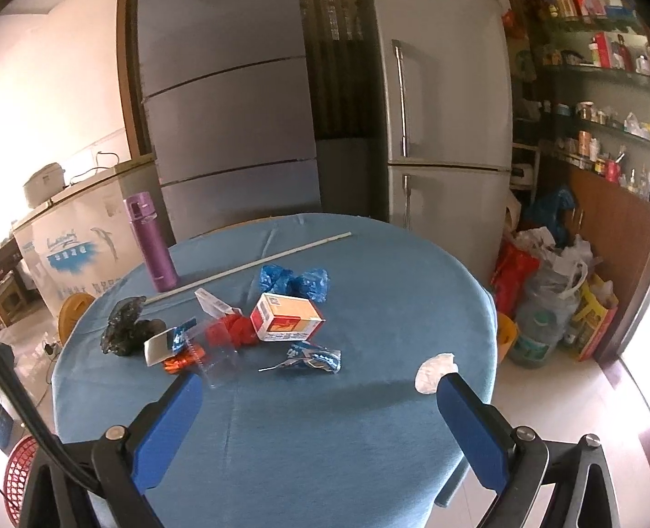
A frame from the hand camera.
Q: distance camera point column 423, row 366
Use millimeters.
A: 294 mm
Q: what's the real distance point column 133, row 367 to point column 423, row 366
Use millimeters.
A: 426 mm
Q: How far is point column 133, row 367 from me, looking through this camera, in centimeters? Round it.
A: 35 cm
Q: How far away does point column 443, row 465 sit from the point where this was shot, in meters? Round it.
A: 0.21 m
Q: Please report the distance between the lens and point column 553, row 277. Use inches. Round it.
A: 34 in
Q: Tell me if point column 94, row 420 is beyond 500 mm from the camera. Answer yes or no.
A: no
